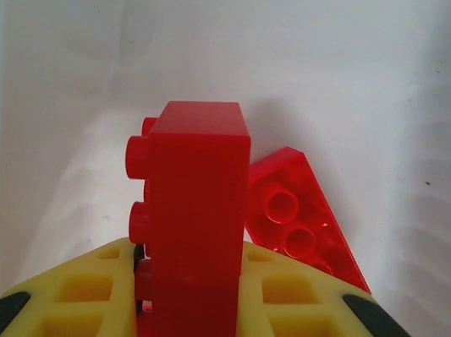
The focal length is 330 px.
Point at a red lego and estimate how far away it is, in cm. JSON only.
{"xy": [189, 154], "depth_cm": 6.1}
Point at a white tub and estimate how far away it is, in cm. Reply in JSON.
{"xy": [325, 30], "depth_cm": 13.7}
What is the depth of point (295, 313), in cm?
5.7
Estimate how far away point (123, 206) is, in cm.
14.7
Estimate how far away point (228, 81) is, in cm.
14.1
